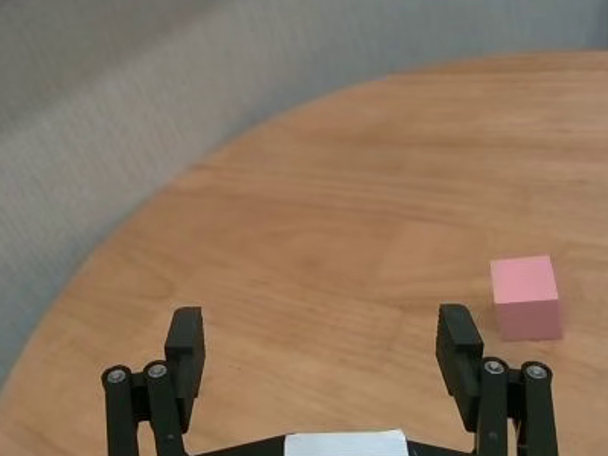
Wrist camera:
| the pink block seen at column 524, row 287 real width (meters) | 0.03 |
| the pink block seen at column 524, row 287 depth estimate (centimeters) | 30 |
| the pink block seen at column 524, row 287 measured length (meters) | 0.04 |
